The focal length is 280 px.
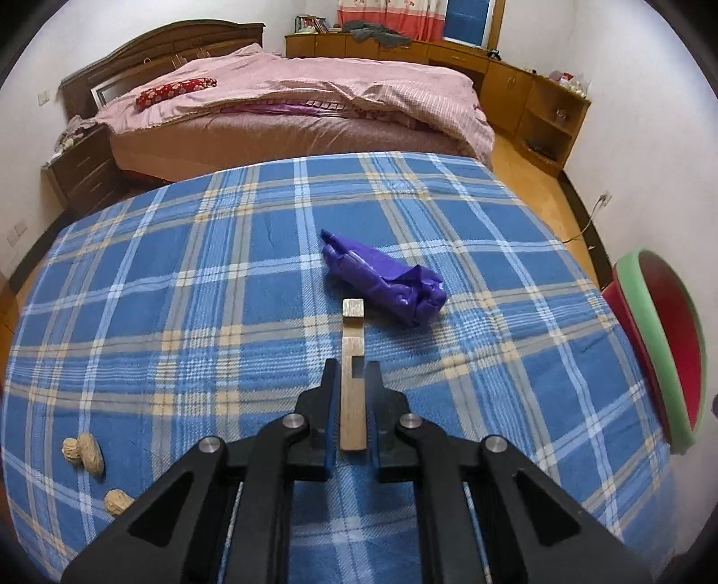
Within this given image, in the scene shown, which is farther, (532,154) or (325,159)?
(532,154)

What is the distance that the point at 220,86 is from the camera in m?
0.896

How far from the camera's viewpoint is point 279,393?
12.1 centimetres

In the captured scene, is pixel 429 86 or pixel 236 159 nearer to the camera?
pixel 429 86

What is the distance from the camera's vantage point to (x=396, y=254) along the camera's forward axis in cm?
18.2

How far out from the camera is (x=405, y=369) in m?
0.133

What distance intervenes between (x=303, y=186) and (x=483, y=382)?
0.677 feet

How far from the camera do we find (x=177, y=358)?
126 millimetres

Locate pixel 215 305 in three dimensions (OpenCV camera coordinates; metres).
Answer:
(-0.083, 0.005, 0.148)

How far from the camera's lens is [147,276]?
158 mm

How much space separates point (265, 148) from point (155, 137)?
64.8 centimetres

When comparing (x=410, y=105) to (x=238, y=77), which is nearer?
(x=410, y=105)

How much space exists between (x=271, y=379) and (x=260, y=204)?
14.8 cm

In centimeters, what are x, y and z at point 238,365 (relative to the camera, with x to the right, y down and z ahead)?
(-5.9, 3.4, 12.8)

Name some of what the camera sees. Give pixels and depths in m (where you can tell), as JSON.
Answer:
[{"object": "notched wooden strip", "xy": [352, 360], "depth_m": 0.126}, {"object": "crumpled purple wrapper", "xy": [386, 283], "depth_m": 0.134}, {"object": "pink quilt", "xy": [314, 94], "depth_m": 0.646}, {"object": "blue plaid tablecloth", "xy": [180, 315], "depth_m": 0.142}, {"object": "bin", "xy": [660, 342]}]

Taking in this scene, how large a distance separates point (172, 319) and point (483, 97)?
10.127 ft

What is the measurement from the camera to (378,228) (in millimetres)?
197

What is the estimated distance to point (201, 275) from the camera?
16.2 cm
